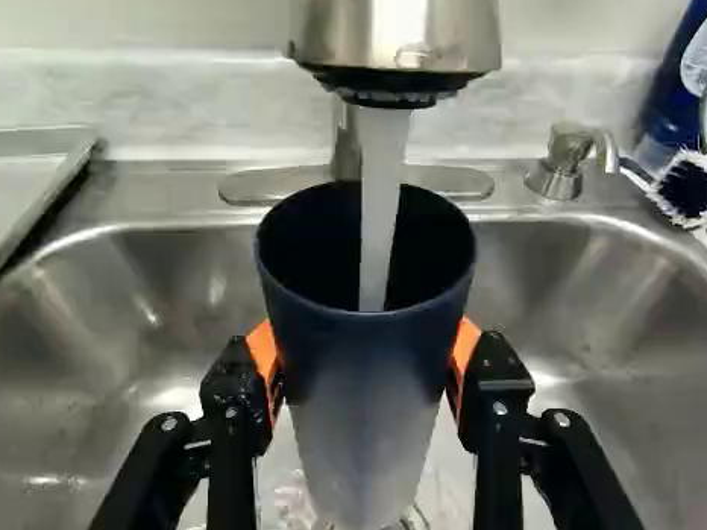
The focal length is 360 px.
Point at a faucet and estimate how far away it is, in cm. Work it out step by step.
Pixel: (554, 176)
Edge pixels: (559, 199), (596, 128)
Apparent span = sqrt((596 - 559)**2 + (199 - 128)**2) = 80 px
Actual span ~ 7.4 cm
Distance from the camera = focal length * actual span / apparent span = 360 * 7.4 / 80 = 33.3 cm
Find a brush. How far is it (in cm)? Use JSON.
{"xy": [700, 192], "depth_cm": 29.7}
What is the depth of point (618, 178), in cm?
38.1
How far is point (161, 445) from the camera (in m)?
0.112
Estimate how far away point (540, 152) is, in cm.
41.7
